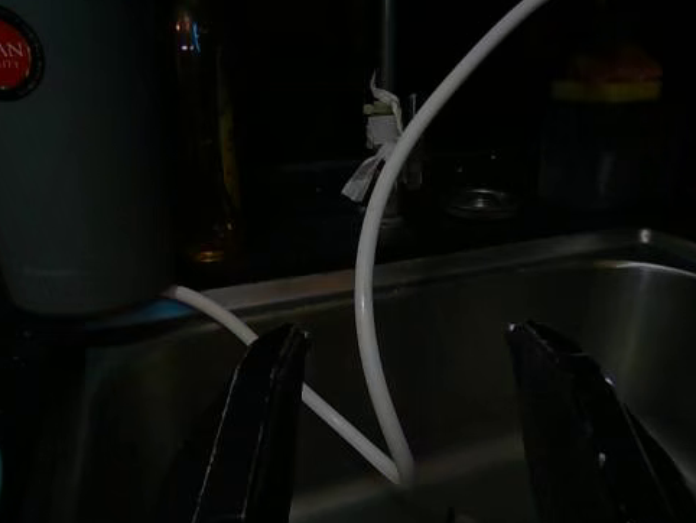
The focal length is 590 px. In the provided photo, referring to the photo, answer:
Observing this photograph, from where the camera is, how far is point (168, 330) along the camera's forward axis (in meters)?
0.41

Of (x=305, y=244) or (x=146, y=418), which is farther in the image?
(x=305, y=244)

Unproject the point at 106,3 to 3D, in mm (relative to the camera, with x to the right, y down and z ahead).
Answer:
(-126, -135, 319)

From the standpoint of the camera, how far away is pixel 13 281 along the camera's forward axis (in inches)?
14.28

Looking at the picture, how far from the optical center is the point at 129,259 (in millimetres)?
367

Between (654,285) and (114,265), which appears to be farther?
(654,285)

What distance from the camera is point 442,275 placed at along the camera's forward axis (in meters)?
0.47

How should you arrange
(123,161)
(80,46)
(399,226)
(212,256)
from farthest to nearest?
(399,226) → (212,256) → (123,161) → (80,46)

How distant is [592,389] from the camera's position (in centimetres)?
8.1

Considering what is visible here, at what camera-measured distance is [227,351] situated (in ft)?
1.38

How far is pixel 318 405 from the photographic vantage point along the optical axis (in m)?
0.43

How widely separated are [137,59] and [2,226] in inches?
4.88

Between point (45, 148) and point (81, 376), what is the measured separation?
0.13 metres

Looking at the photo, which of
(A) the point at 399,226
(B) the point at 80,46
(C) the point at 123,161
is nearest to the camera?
(B) the point at 80,46

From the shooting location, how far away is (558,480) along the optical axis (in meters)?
0.08

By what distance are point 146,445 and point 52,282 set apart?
4.56 inches

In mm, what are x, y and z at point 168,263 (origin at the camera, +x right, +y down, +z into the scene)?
(-119, 2, 403)

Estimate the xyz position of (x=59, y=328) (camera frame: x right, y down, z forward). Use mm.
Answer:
(-180, 42, 379)

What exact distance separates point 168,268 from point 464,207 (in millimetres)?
267

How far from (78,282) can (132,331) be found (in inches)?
2.36

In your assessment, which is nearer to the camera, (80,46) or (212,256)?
(80,46)

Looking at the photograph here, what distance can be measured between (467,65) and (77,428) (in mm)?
308

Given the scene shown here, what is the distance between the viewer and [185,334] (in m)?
0.41
